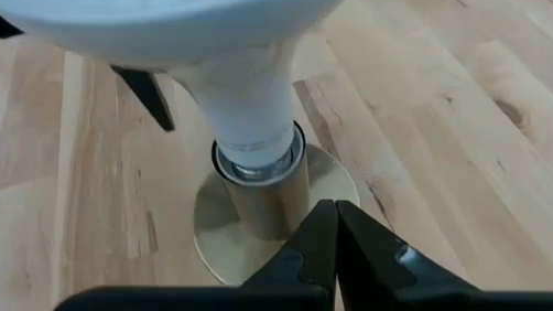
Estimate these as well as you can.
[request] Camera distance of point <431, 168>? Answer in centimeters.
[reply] 22.0
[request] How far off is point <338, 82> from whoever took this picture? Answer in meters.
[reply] 0.271
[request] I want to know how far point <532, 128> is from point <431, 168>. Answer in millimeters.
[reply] 79
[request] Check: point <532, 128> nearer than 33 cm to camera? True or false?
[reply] true
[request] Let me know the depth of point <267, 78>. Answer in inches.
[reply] 4.0
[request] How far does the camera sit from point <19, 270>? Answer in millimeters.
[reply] 219
